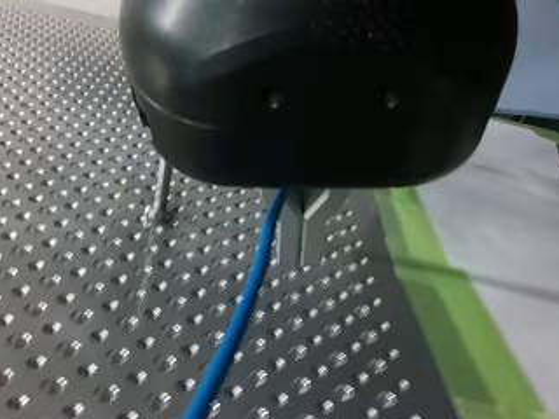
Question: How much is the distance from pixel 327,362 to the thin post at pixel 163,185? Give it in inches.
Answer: about 5.5 in

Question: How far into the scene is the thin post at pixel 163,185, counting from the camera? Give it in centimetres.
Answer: about 31.2 cm

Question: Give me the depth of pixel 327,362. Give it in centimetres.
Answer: about 25.1 cm

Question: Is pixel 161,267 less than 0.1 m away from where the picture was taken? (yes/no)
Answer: no

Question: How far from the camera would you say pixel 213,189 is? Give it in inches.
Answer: about 14.5 in

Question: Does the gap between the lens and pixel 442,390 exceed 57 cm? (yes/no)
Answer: no

